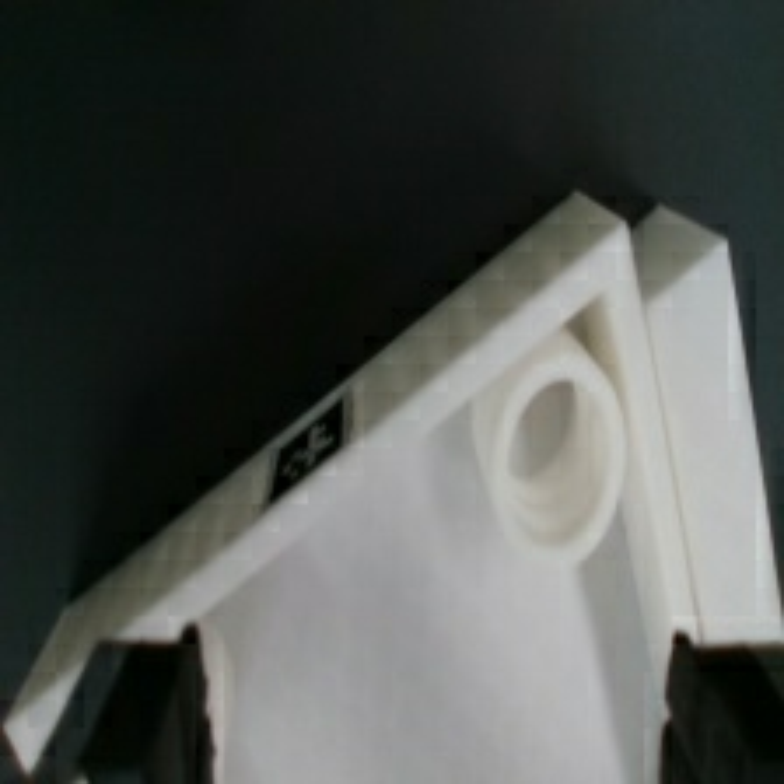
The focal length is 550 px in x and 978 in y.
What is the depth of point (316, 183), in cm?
14.8
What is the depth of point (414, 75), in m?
0.145
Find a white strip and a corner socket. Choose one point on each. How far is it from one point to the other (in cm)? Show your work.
White strip: at (701, 351), depth ≈ 13.7 cm
Corner socket: at (554, 456), depth ≈ 16.1 cm
Difference across the image ≈ 3.4 cm
Depth difference = 16.1 - 13.7 = 2.4 cm
Total distance = √(difference across the image² + depth difference²) = √(3.4² + 2.4²) = 4.2 cm
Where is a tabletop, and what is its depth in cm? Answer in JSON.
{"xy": [246, 222], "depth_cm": 14.9}
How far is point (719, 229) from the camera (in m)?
0.160
